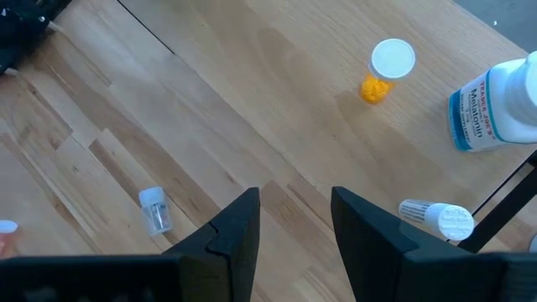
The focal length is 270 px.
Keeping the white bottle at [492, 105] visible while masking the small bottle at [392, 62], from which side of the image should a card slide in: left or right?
Left.

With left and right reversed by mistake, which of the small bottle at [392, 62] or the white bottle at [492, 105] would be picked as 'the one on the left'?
The white bottle.

